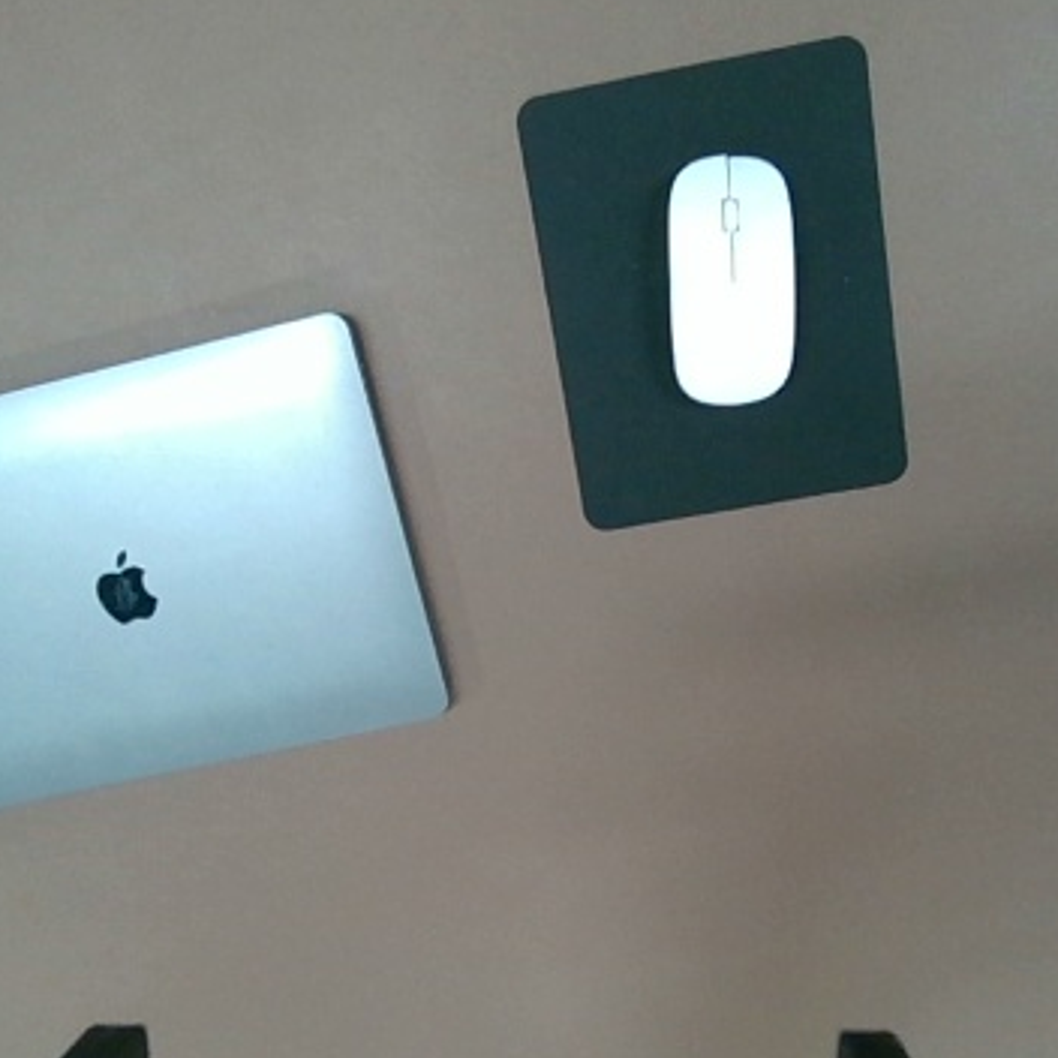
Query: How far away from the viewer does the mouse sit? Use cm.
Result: 53.7 centimeters.
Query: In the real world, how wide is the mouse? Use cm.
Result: 5.8 centimeters.
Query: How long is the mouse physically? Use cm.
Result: 11.3 centimeters.
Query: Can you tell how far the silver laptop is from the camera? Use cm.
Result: 60.5 centimeters.
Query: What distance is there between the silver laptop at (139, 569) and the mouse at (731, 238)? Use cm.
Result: 34.0 centimeters.
